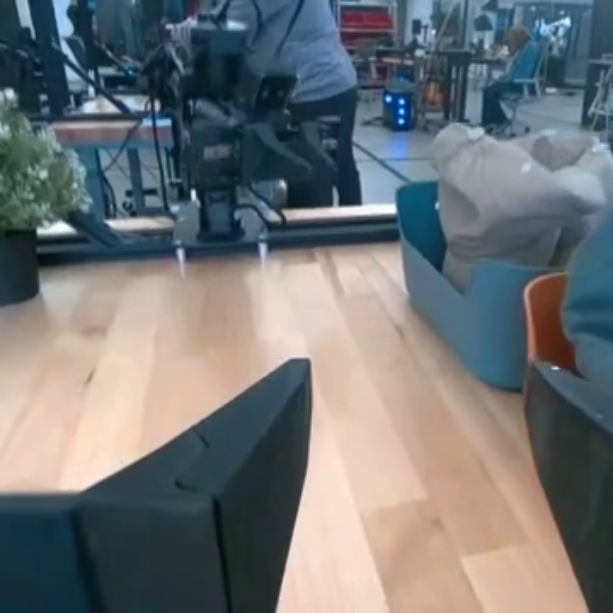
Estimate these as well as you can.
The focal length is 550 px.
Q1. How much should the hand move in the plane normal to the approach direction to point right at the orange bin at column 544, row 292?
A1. 11.1 cm right, then 6.9 cm down

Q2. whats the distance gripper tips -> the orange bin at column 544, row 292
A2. about 29.4 cm

